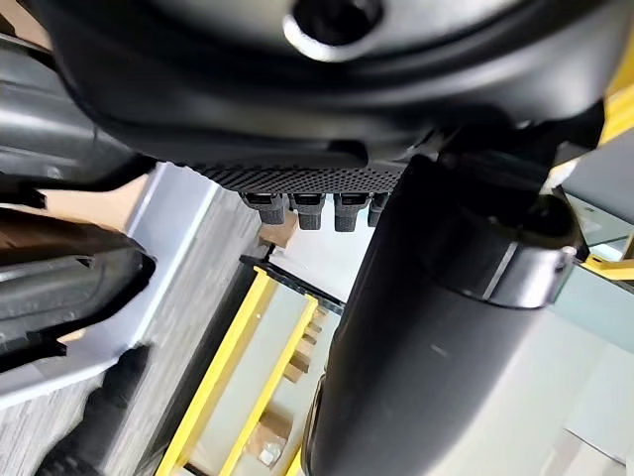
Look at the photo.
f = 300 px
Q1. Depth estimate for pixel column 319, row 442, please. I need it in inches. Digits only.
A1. 3.1

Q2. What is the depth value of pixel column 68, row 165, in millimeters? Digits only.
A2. 327

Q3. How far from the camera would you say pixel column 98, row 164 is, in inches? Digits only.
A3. 14.0

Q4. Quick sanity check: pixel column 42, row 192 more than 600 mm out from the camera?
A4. No.

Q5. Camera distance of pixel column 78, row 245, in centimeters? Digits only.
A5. 36.0

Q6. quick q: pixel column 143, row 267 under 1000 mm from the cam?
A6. Yes.

